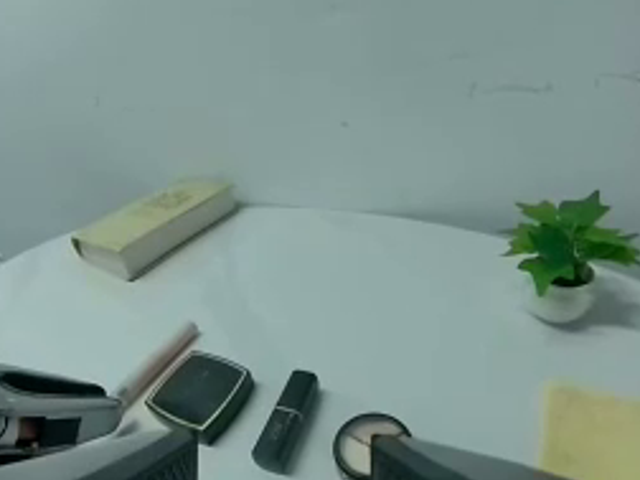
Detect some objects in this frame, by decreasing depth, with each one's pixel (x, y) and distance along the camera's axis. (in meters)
beige book: [130, 240], 0.478 m
black compact case: [204, 392], 0.278 m

